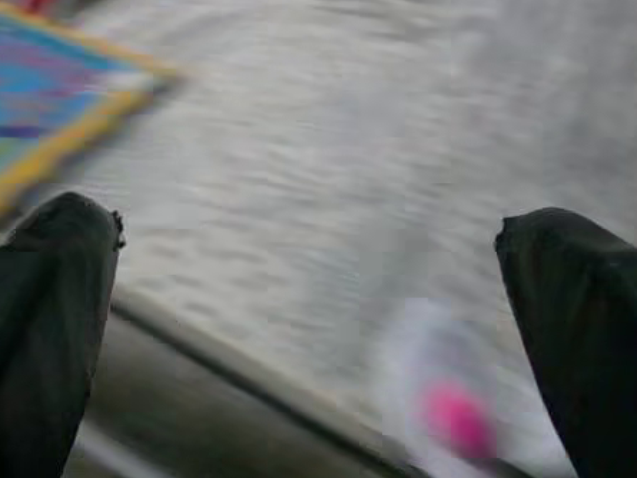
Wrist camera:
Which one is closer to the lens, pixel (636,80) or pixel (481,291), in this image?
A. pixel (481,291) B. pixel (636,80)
A.
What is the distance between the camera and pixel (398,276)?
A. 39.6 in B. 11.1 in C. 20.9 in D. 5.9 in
B.
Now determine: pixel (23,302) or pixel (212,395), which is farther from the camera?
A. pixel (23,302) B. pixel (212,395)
B.
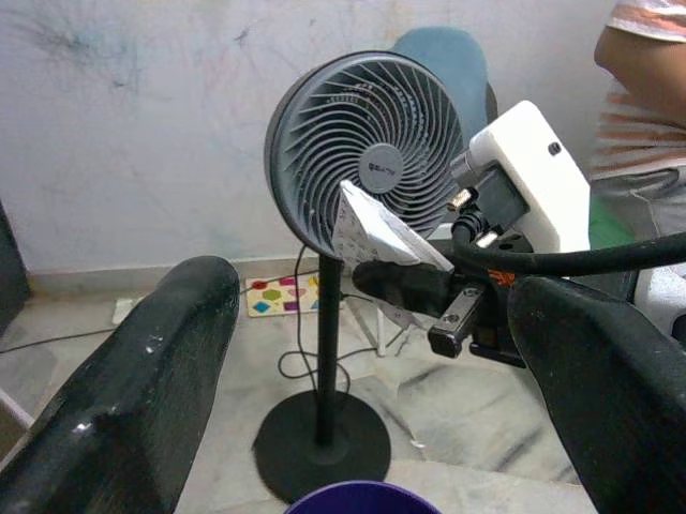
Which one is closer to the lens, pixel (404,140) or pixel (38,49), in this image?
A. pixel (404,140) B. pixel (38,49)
A.
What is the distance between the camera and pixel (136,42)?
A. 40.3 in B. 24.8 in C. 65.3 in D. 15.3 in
A.
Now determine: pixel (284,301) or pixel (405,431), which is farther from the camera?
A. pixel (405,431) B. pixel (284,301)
B.
